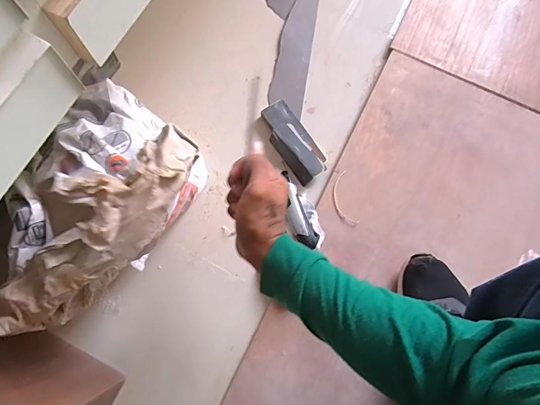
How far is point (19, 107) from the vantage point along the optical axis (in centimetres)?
23.5

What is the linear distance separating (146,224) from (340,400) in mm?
432

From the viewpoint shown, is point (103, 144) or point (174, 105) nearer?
point (103, 144)

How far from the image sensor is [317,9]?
0.770 meters

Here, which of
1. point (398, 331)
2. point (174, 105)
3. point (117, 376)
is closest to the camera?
point (398, 331)

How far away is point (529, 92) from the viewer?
0.727m

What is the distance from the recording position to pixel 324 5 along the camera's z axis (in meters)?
0.777

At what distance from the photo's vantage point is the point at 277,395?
1.887ft

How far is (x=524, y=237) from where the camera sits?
646mm

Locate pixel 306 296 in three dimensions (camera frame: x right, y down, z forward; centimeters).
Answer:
(3.9, 9.9, 37.7)

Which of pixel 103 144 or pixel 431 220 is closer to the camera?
pixel 103 144

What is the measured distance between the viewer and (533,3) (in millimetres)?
801

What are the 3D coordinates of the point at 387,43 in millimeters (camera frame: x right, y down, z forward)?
(246, -334, 746)

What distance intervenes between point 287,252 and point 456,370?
18.6cm

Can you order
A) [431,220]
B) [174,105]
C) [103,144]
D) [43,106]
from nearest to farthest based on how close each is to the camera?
[43,106], [103,144], [431,220], [174,105]

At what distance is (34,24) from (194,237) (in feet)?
1.449

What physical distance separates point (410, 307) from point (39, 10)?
1.285 feet

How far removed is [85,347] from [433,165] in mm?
687

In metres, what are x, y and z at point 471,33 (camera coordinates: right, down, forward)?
(0.430, -0.361, 0.759)

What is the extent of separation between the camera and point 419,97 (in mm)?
706

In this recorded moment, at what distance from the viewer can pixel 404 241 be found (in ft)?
2.096

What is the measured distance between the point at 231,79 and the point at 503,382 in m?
0.660

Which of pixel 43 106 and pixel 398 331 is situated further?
pixel 398 331
